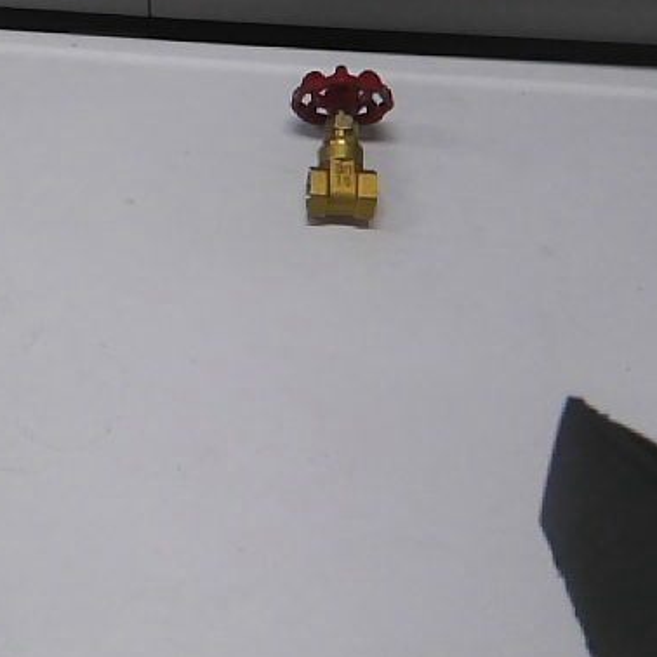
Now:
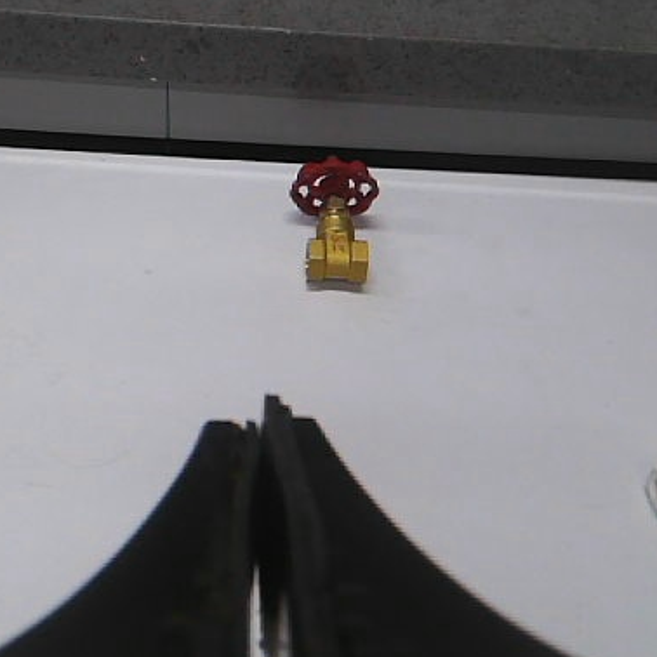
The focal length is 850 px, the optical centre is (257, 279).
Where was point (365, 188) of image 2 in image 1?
[378, 99]
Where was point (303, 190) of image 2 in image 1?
[306, 99]
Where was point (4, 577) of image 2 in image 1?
out of view
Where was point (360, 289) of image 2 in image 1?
[367, 224]
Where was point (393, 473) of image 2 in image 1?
[394, 458]
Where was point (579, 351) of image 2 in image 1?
[604, 303]
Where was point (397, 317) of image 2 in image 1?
[406, 260]
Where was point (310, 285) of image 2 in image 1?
[311, 220]
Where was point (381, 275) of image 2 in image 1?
[391, 204]
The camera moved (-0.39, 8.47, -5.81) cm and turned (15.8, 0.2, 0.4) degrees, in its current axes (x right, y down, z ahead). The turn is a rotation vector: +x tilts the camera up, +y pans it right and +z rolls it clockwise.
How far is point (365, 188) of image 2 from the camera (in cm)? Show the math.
Match in image 1: (378, 99)
Lens distortion: small
Corrected for the turn = (378, 99) rotated by (-15.8, -0.2, -0.4) degrees = (372, 335)
Disparity in y = 335 - 188 = 147 px
Pixels from centre = 335 - 279 = 56 px
Depth = (focal length × move down - pixels from centre × move ahead) / disparity = (850 × 8.47 - 56 × (-5.81)) / 147 = (7199.5 - (-325.36)) / 147 = 7524.86 / 147 = 51.2 cm
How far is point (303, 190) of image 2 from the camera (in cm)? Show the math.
Match in image 1: (306, 99)
Lens distortion: small
Corrected for the turn = (306, 99) rotated by (-15.8, -0.2, -0.4) degrees = (302, 336)
Disparity in y = 336 - 190 = 146 px
Pixels from centre = 336 - 279 = 57 px
Depth = (focal length × move down - pixels from centre × move ahead) / disparity = (850 × 8.47 - 57 × (-5.81)) / 146 = (7199.5 - (-331.17)) / 146 = 7530.67 / 146 = 51.6 cm
